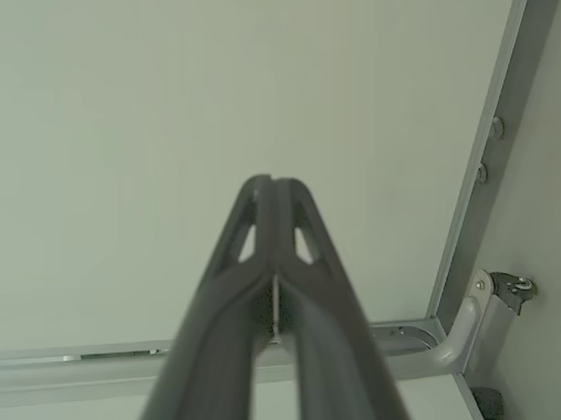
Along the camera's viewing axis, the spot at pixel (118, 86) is 0.71 m out.
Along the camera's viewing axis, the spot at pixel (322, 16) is 0.68 m out.
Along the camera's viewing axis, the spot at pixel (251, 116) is 0.76 m out.
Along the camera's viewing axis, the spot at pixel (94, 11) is 0.64 m out.
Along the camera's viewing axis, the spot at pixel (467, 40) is 0.73 m out.
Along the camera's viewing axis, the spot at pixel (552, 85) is 0.76 m out.
